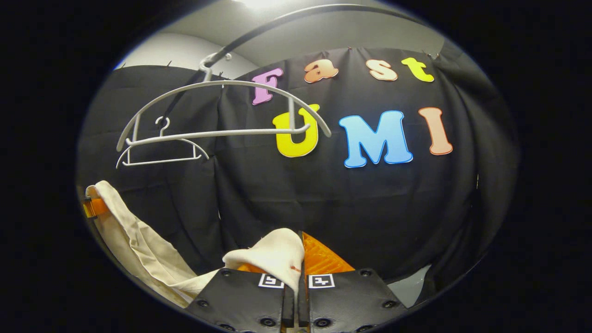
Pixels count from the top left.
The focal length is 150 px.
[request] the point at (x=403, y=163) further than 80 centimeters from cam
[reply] No
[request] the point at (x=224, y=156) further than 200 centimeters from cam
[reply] No
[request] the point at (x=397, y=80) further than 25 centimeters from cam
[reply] Yes
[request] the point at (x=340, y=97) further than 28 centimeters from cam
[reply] Yes
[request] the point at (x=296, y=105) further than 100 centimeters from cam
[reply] No
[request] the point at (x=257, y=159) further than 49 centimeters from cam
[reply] Yes
